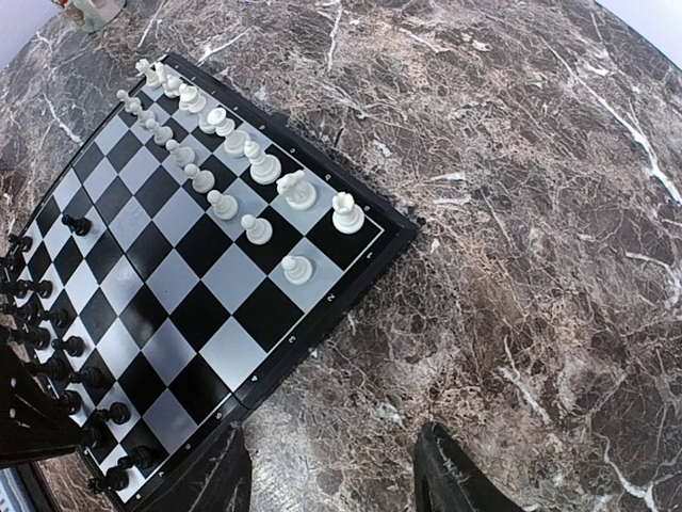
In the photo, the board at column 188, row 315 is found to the left of the gripper.
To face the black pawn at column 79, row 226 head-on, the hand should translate two hundred millimetres to the left and five millimetres up.
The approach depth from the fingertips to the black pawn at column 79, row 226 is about one hundred sixty-five millimetres.
